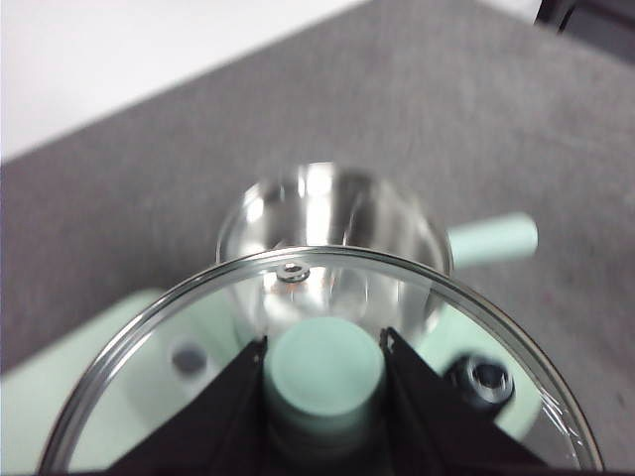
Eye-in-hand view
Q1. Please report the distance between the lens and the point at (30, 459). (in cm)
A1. 26.7 centimetres

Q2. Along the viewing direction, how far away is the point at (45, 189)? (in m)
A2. 0.496 metres

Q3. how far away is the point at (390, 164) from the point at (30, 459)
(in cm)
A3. 43.6 centimetres

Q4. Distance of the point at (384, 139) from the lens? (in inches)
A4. 22.4 inches

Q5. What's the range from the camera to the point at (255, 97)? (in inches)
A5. 23.7 inches

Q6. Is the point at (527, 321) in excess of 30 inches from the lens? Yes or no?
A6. no

